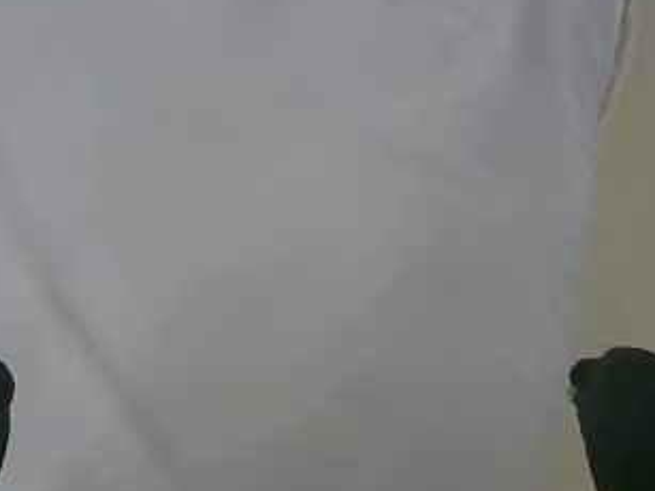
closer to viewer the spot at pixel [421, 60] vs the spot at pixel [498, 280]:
spot at pixel [498, 280]
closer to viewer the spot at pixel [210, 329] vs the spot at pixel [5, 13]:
spot at pixel [210, 329]
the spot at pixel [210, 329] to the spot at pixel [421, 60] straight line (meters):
0.114
